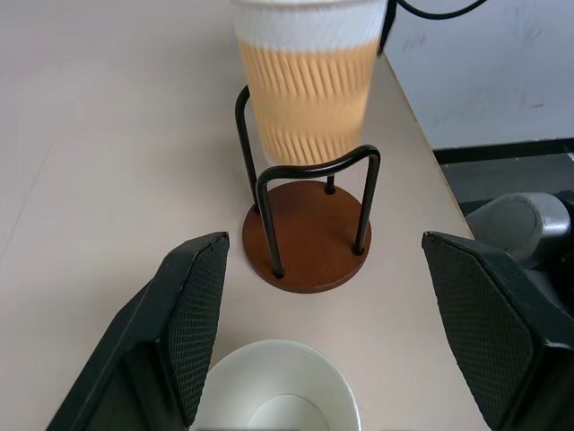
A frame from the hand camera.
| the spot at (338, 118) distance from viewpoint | 17.7 cm |
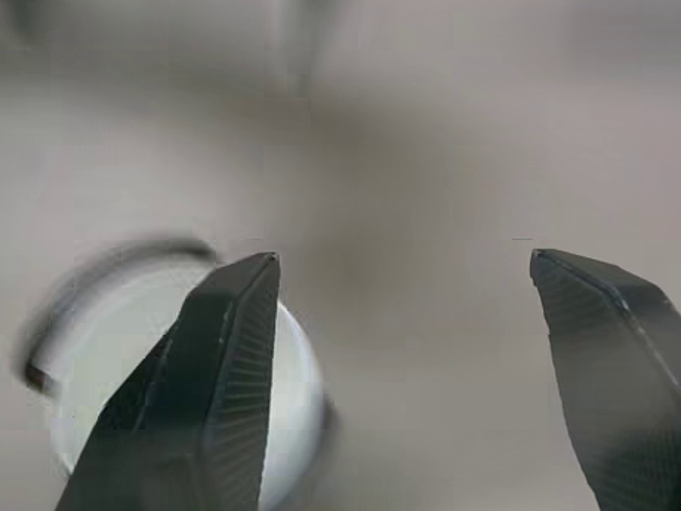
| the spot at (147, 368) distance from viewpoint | 6.9 cm |
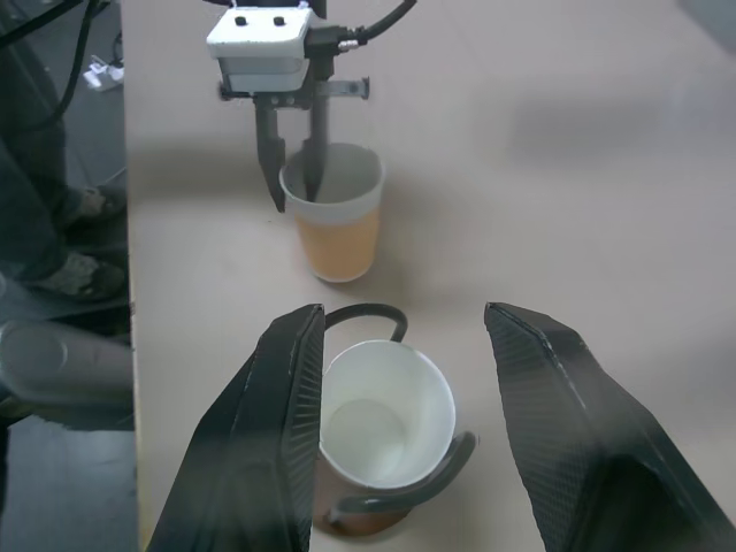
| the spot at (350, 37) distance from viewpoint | 22.5 cm |
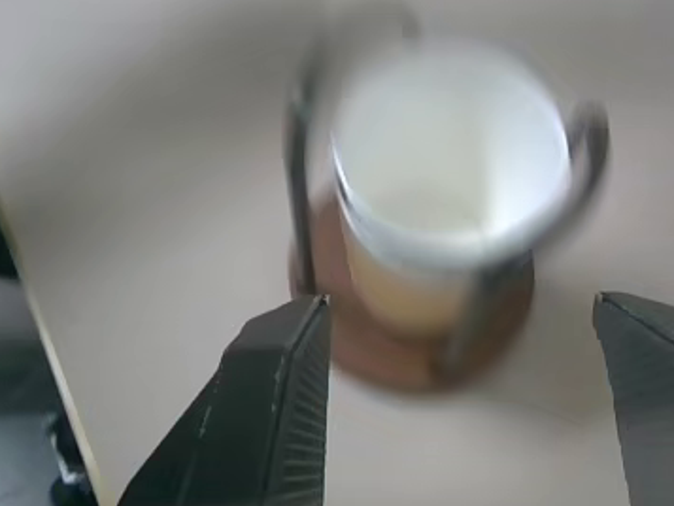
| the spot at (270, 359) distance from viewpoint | 7.5 cm |
